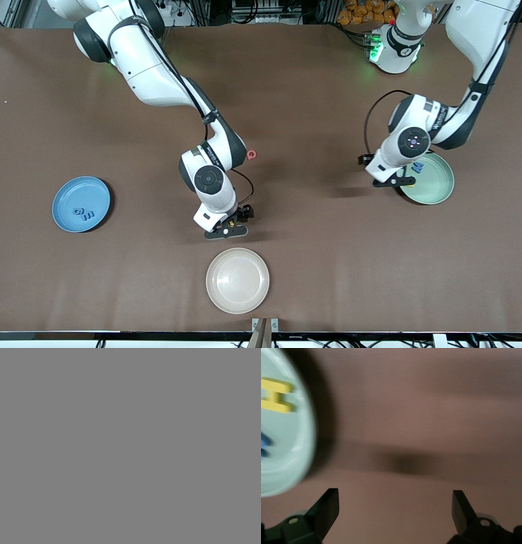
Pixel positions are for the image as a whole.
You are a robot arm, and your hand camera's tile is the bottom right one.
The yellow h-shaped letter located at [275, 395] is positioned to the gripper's left.
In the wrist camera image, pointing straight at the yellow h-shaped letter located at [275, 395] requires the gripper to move up.
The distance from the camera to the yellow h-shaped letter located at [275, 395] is 18.1 cm.
